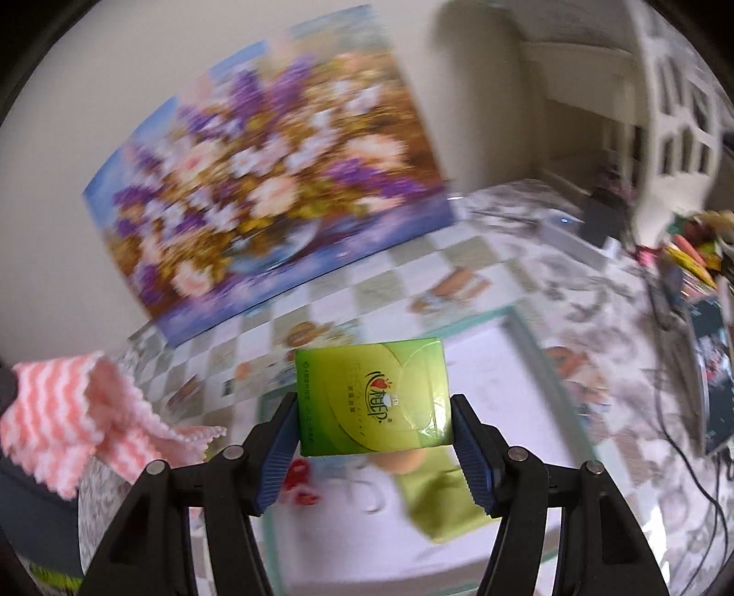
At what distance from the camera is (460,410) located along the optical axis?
9.9cm

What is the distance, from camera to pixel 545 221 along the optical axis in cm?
31.3

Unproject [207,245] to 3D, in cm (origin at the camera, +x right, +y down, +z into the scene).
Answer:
(-26.1, -12.3, 38.1)

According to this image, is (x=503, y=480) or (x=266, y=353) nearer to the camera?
(x=503, y=480)

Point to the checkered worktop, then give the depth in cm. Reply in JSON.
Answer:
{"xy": [403, 275], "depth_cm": 37.1}

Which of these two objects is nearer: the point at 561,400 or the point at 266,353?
the point at 561,400

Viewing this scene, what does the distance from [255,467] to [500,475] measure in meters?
0.07

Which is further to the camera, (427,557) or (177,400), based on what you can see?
(177,400)

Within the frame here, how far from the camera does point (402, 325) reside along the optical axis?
324mm

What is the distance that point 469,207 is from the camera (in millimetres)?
422

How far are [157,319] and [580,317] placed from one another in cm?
67.8

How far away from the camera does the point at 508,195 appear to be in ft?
1.35

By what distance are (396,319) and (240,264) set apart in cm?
26.4

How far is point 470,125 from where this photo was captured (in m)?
0.38

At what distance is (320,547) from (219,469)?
21.5cm

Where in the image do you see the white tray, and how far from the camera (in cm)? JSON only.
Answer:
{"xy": [497, 366], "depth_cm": 25.5}

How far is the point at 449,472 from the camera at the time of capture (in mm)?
200

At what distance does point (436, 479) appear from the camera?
0.20 m

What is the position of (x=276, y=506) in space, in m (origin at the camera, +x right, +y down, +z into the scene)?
(-0.099, 0.191, 0.235)
